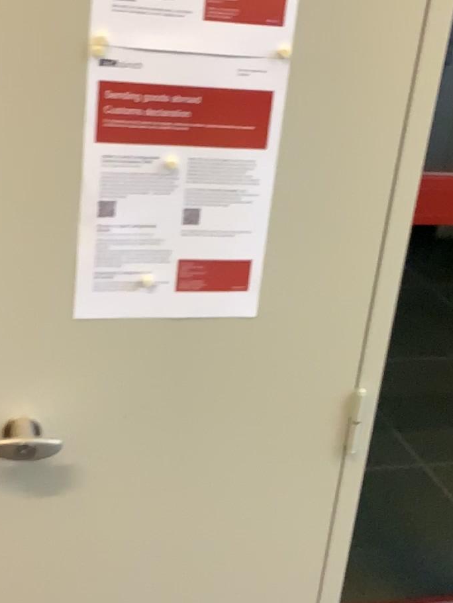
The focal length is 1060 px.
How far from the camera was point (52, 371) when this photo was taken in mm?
1185

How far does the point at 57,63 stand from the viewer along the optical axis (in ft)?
3.42

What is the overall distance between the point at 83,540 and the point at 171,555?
4.7 inches

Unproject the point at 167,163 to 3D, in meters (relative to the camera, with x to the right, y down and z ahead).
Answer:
(-0.06, -0.15, 1.12)

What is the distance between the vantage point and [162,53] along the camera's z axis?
1069 mm

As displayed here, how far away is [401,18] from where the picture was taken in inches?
44.3

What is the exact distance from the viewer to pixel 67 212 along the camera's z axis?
111 cm

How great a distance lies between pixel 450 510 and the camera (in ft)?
9.59

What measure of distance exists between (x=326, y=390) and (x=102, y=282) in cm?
32

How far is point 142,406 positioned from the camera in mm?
1234

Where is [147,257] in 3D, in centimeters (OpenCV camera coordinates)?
(-9, -5, 116)

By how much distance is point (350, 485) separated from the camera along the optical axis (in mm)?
1355

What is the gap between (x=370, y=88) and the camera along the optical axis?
3.76 ft

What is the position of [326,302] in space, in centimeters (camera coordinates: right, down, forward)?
(12, 0, 124)
